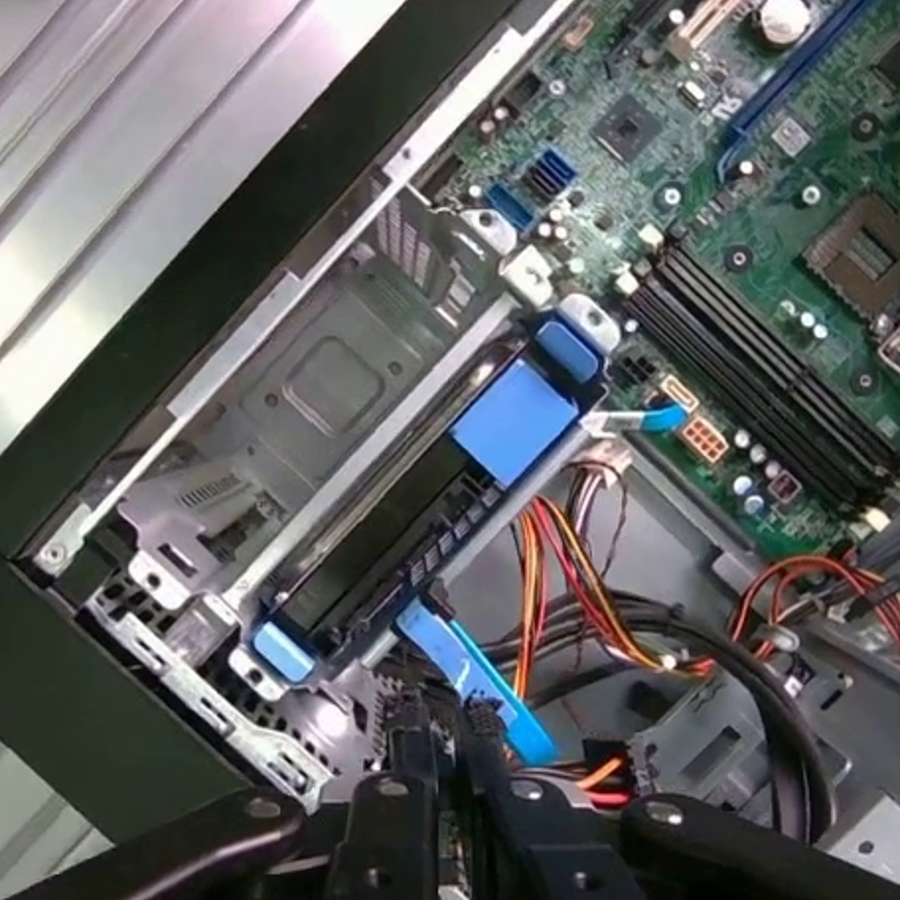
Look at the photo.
To place the motherboard at 750,150 at the horizontal centre of the image, should we move it left or right?
Answer:
left
Is the small square chip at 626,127 less wide than 0.032 metres? (yes/no)
Answer:
yes
To get the small square chip to the horizontal middle of the wrist-camera image, which way does it need to be moved sideways?
Answer:
left
